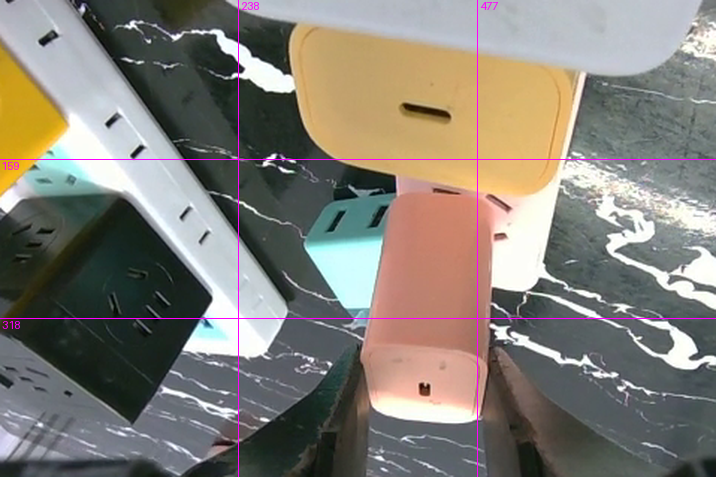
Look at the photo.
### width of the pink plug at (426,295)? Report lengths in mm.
27

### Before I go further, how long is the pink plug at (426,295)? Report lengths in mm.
57

